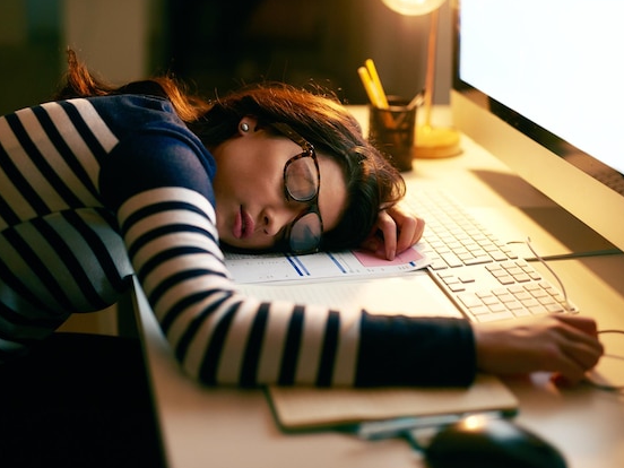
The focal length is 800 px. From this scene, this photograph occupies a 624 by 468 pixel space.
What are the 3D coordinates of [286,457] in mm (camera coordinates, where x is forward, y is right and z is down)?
(660, -21, 185)

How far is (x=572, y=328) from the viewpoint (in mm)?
800

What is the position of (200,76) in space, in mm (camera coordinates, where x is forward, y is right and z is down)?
(1845, -257, -365)

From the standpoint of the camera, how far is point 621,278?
3.41ft

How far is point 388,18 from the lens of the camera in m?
1.90

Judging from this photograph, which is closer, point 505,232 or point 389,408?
point 389,408

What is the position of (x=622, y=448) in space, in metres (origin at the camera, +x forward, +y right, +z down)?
(0.71, 0.28, 0.19)

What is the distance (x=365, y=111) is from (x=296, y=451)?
3.85 feet

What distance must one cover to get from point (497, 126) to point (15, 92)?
1152 millimetres

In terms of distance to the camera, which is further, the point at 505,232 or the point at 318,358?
the point at 505,232

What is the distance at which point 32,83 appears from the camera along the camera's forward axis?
6.18 feet

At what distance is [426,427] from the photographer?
0.70m

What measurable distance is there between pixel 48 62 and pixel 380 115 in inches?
35.1

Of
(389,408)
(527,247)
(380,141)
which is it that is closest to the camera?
(389,408)

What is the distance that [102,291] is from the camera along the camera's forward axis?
1000mm

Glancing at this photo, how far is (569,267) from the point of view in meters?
1.07

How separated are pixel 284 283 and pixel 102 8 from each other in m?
1.16

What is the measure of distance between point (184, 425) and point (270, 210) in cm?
36

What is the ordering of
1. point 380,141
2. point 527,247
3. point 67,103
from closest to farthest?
point 67,103, point 527,247, point 380,141

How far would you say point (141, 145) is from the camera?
2.77 ft

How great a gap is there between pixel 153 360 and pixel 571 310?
485mm

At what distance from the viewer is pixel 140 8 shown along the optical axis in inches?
73.3

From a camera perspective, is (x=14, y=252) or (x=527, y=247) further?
(x=527, y=247)
